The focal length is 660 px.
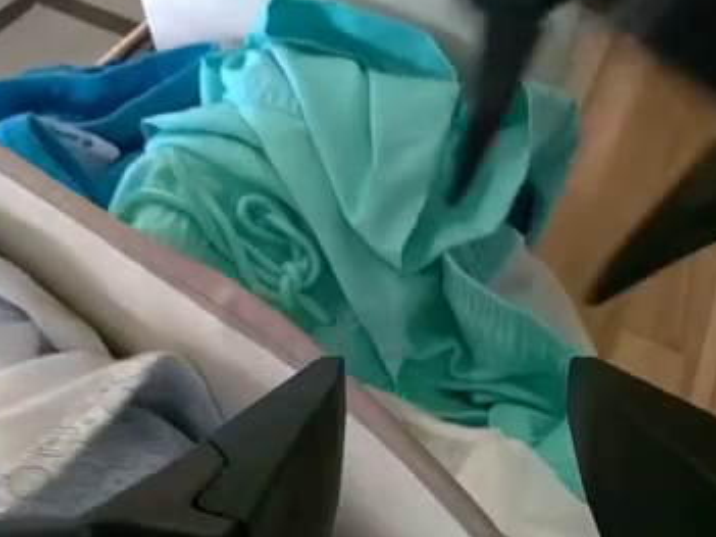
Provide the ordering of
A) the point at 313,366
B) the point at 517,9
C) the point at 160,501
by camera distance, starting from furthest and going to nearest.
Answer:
the point at 517,9, the point at 313,366, the point at 160,501

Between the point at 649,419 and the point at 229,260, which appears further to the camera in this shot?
the point at 229,260

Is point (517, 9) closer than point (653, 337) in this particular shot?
Yes

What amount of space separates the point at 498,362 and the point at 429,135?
0.376 ft

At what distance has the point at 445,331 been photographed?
0.326 metres

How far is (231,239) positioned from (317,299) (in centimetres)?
4.8

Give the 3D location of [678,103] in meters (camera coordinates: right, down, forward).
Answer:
(0.242, -0.125, 0.481)

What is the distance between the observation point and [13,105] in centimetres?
44.2

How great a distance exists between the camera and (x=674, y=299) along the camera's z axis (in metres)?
0.383

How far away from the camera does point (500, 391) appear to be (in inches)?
12.73

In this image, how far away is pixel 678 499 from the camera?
2.76 inches

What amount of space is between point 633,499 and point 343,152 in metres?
0.254

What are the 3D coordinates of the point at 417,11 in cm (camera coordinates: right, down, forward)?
(3.2, -13.6, 35.0)

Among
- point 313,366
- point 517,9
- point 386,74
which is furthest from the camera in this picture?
point 386,74

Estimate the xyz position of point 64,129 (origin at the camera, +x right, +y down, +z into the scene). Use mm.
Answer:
(-183, -87, 428)

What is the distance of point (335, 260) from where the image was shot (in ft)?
0.994

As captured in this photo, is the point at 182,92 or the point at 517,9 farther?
the point at 182,92

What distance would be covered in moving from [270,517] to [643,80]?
51.7cm

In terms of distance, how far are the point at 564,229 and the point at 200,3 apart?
0.268 meters

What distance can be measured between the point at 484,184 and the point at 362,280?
0.235ft

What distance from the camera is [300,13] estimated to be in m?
0.376

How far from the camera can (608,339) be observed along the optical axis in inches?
14.58

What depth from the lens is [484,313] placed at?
12.24 inches
